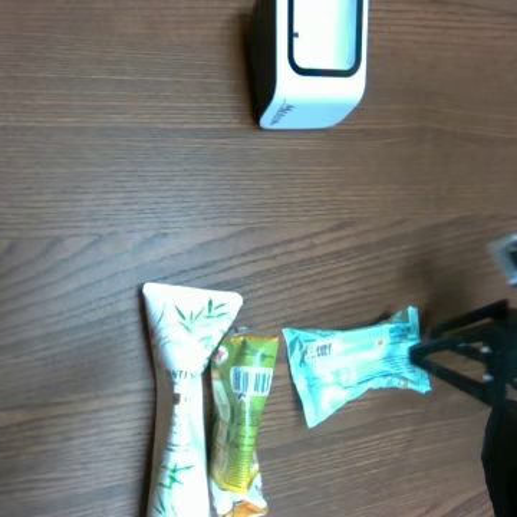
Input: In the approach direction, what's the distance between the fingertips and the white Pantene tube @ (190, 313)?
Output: ~23.9cm
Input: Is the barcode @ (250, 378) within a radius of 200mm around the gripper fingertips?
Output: Nope
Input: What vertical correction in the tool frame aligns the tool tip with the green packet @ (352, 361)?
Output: Down 18.9cm
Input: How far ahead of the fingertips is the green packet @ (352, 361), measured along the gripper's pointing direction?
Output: ~25.9cm
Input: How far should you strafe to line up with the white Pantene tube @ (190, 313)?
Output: Left 3.2cm
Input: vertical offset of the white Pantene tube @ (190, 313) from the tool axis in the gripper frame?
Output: Down 12.6cm
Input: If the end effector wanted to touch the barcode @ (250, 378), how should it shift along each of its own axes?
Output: Right 1.4cm, then down 15.6cm, then forward 19.8cm
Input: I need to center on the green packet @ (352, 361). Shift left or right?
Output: Right
